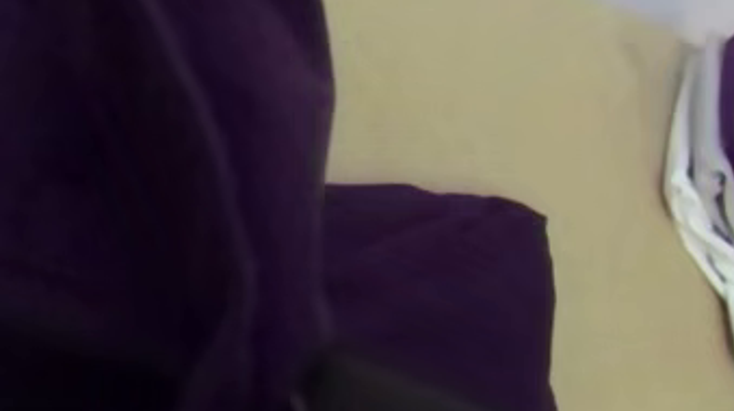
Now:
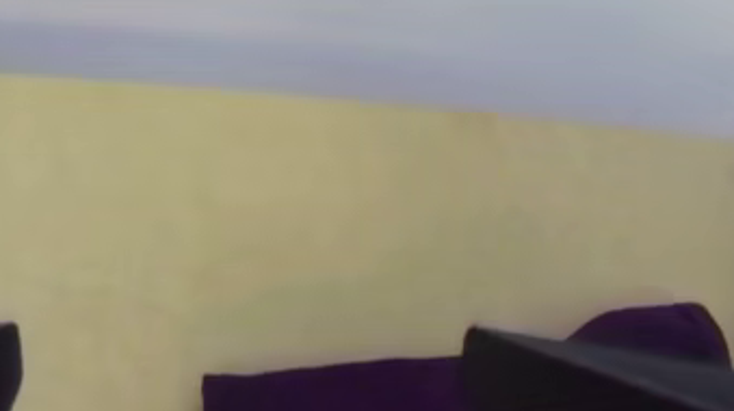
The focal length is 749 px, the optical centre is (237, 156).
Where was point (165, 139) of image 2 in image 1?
out of view
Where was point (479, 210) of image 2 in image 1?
[338, 10]
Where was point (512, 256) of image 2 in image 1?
[371, 70]
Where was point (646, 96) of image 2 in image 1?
out of view
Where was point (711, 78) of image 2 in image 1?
out of view
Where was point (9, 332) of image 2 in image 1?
on the gripper
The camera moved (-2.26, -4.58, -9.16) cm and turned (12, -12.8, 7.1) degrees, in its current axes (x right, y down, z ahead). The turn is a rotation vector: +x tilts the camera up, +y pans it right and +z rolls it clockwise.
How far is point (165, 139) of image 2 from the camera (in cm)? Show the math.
In image 1: out of view, so can't triangulate
Estimated depth ~ 45.8 cm
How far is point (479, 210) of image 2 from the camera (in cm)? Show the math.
In image 1: (338, 10)
Lens distortion: too large to triangulate
Estimated depth ~ 48.7 cm
